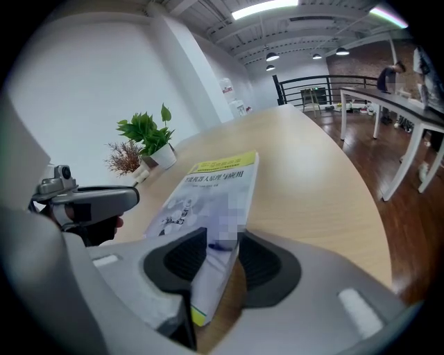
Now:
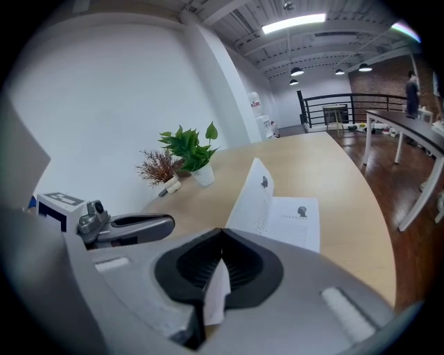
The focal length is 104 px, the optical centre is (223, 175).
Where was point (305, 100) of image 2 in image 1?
[281, 84]
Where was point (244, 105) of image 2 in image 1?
[215, 91]
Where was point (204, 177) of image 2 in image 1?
[164, 160]
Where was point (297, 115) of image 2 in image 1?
[275, 100]
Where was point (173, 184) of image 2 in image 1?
[141, 173]
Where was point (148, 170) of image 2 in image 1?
[115, 162]
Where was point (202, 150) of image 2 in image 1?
[158, 133]
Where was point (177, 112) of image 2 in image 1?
[143, 104]
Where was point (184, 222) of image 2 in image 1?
[143, 202]
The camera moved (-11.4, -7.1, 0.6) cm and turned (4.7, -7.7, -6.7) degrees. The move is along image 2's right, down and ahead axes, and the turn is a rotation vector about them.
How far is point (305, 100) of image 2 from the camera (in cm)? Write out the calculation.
Same point in image 1: (281, 84)
Lens distortion: too large to triangulate
Depth ≈ 201.9 cm
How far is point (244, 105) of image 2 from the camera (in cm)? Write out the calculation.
Same point in image 1: (215, 91)
Lens distortion: too large to triangulate
Depth ≈ 124.2 cm
